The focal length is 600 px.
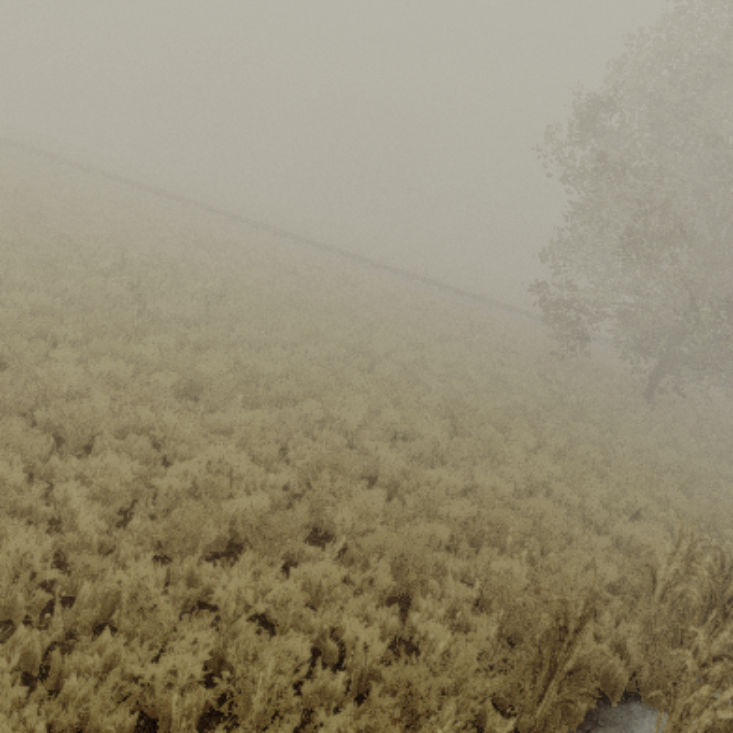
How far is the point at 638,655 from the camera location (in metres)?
7.02

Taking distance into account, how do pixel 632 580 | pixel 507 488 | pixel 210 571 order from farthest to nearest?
1. pixel 507 488
2. pixel 632 580
3. pixel 210 571

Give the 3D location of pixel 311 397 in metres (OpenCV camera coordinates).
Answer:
(-0.99, 0.53, 12.18)

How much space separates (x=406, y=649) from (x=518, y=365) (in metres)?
15.4

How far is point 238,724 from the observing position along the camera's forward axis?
5.48 metres

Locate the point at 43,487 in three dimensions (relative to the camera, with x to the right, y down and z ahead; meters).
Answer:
(-3.34, 1.20, 7.18)

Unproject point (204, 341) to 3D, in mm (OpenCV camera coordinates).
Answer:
(-3341, -631, 13480)

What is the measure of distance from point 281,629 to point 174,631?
959 millimetres

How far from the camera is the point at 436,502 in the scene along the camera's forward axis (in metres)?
9.26

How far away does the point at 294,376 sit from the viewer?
1262cm

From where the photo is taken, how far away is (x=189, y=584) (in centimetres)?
671

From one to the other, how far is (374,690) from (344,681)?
2.01ft

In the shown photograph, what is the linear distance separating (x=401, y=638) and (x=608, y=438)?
11.6 meters

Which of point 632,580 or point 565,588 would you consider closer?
point 565,588

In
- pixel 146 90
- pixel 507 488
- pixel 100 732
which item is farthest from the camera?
pixel 146 90

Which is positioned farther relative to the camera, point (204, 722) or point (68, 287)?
point (68, 287)

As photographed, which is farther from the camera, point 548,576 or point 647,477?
point 647,477

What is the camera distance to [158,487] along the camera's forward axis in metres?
7.83

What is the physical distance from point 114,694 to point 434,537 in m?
4.33

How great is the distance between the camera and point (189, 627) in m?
5.93

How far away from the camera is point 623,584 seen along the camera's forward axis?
29.7ft

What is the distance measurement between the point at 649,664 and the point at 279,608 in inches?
167
